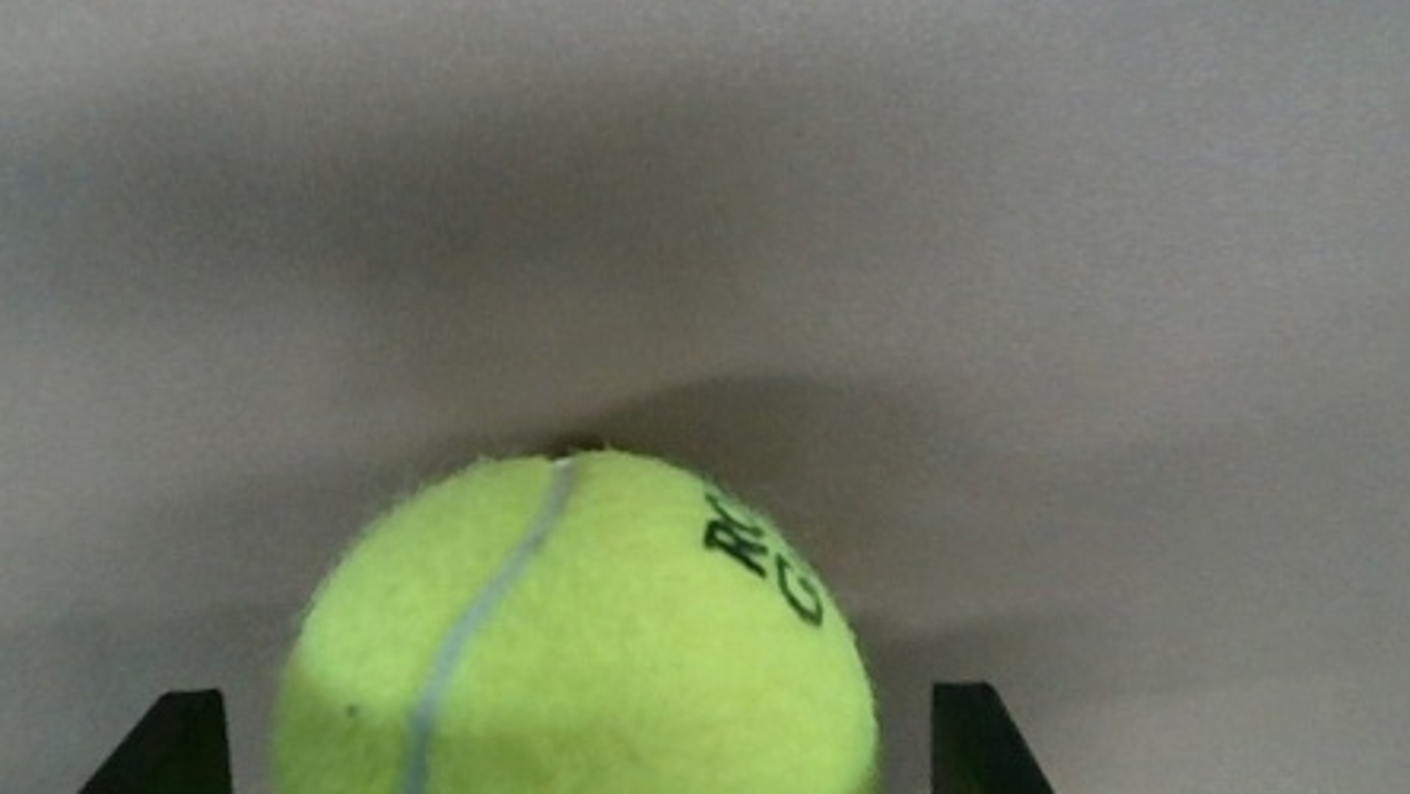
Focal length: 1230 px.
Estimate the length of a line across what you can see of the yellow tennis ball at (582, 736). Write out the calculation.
True span ≈ 6.3 cm
Edges: (277, 736), (874, 736)
Span in the image = 874 − 277 = 597 px
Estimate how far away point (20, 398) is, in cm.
16.2
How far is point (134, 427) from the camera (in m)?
0.162
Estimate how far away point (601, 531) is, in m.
0.125
